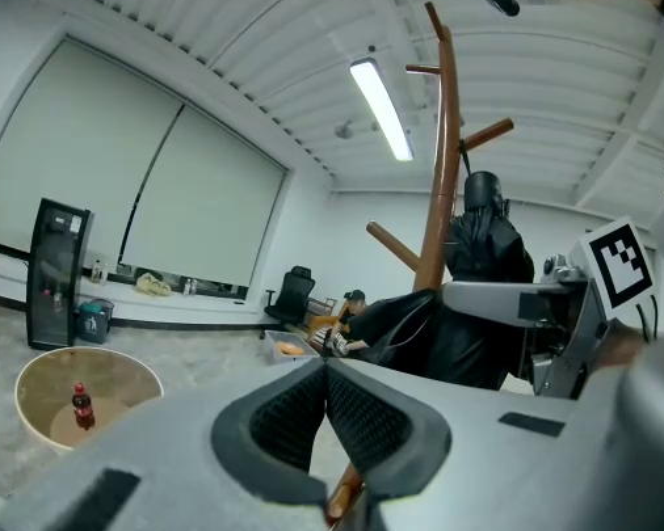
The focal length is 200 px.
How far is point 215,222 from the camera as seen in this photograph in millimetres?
2294

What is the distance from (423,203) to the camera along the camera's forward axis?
111.82 inches

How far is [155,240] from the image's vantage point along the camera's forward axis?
1739 millimetres

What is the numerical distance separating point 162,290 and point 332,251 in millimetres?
2608

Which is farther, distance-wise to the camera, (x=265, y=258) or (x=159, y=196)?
(x=265, y=258)

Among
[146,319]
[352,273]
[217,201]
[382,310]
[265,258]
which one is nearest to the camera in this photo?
[382,310]

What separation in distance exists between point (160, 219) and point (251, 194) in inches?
49.57

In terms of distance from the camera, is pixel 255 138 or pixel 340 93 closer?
pixel 340 93

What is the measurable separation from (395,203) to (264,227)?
2129mm

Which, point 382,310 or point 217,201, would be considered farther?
point 217,201

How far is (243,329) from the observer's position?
268.8cm

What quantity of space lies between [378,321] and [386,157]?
2.983m

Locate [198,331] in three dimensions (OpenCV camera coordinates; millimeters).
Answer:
(-1669, 840, 2141)

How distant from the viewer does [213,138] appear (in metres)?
1.962

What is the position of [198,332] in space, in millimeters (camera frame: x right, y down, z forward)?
(-1646, 846, 2110)

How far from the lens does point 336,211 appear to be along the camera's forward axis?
11.957 feet

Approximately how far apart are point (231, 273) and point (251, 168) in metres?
1.534

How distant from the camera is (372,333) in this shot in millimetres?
204

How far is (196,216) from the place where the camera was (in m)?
2.070

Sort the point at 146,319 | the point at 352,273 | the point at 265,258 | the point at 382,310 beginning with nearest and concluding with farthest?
the point at 382,310 < the point at 146,319 < the point at 265,258 < the point at 352,273

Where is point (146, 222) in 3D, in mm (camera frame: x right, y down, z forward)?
(-1995, -461, 1615)

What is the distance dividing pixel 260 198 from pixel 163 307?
195.7 cm

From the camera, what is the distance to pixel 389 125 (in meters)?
1.532
